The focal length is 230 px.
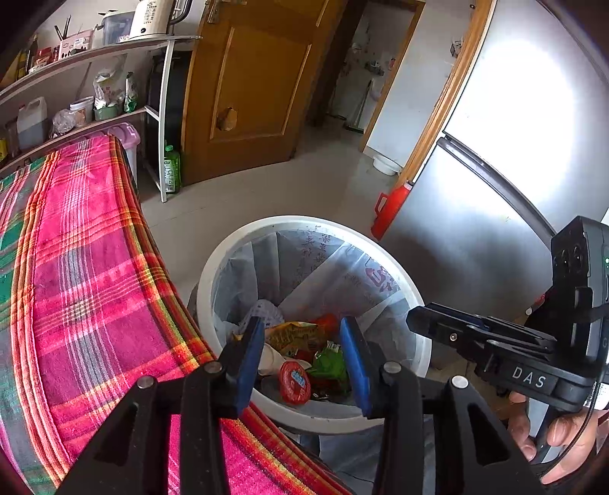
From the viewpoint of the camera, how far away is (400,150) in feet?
6.391

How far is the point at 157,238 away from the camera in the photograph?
0.775 m

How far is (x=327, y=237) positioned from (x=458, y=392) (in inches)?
10.15

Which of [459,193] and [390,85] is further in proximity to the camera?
[390,85]

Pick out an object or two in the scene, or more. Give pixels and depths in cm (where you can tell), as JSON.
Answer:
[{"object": "red container", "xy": [390, 209]}, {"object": "fridge", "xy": [495, 183], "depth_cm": 37.4}, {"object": "white bin", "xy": [213, 274], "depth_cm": 19.6}, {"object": "plaid-covered tabletop", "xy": [88, 289]}]

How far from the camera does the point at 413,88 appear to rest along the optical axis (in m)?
1.537

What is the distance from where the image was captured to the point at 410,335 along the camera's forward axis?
0.236m

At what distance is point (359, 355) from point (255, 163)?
1.375 metres

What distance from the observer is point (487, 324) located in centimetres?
14.2

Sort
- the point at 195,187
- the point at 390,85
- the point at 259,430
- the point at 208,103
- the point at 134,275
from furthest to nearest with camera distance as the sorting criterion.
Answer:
the point at 390,85, the point at 195,187, the point at 208,103, the point at 134,275, the point at 259,430

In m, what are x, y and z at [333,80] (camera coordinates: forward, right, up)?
(2.100, 0.374, 2.102)

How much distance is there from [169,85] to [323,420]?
118.1cm

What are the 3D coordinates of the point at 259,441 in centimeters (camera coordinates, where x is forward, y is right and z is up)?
(8.9, -2.0, -8.8)

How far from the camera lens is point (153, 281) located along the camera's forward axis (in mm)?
131

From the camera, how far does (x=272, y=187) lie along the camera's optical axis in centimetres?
122.0

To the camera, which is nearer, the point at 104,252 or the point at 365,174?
the point at 104,252

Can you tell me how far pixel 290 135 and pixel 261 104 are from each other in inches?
14.15

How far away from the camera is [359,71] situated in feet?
7.626
